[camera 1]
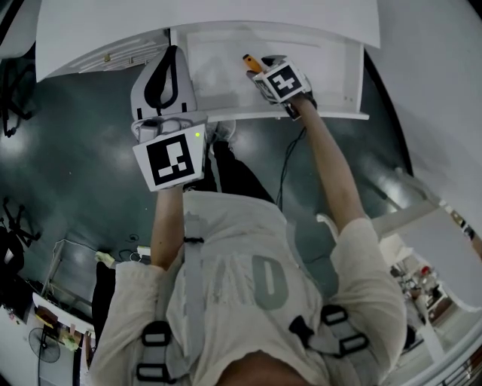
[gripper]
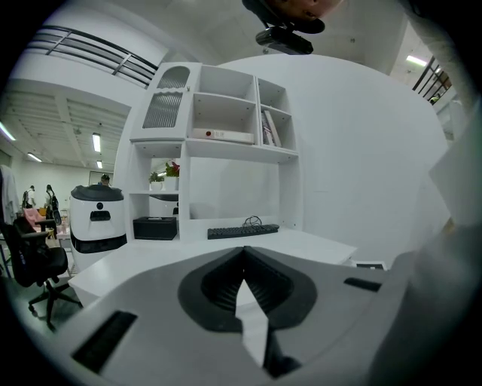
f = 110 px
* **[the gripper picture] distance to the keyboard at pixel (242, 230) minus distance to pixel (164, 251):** 26.2 centimetres.
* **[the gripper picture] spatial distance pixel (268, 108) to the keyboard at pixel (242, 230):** 80.6 centimetres.
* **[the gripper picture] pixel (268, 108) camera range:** 64.4 centimetres.
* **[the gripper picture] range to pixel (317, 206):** 81.0 centimetres.
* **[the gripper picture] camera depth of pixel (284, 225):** 81.3 centimetres.
